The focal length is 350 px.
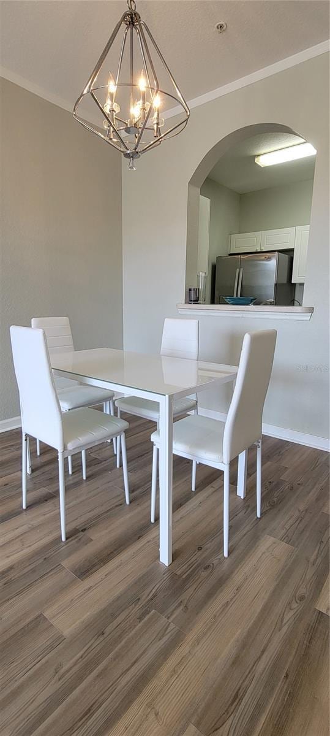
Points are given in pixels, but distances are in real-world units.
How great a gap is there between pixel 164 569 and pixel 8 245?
2634 millimetres

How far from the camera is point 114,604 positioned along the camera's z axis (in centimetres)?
132

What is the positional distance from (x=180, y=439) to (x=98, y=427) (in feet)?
1.48

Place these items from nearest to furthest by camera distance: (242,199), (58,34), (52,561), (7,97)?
1. (52,561)
2. (58,34)
3. (7,97)
4. (242,199)

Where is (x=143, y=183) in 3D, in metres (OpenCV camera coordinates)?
(-0.22, -1.87, 3.53)

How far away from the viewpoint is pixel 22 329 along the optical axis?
5.32ft

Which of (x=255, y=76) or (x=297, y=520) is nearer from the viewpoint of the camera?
(x=297, y=520)

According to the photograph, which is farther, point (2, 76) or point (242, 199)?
point (242, 199)

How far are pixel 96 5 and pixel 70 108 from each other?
3.87 feet

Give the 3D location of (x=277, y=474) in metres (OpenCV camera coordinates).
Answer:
(0.74, 0.69, 2.28)

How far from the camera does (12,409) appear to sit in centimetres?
306

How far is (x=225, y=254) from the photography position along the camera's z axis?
200 inches

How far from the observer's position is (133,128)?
5.46 ft

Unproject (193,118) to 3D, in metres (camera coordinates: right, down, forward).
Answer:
(0.25, -2.17, 3.02)

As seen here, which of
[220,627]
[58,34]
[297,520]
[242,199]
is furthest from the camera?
[242,199]

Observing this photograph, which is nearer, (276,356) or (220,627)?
(220,627)

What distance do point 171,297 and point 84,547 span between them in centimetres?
242

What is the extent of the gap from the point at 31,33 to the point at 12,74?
49cm

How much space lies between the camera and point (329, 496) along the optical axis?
2027 millimetres

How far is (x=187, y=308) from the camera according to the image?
10.7 ft

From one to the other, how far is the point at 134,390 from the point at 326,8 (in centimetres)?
249

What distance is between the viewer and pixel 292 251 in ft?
14.8

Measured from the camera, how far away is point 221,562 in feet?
5.00
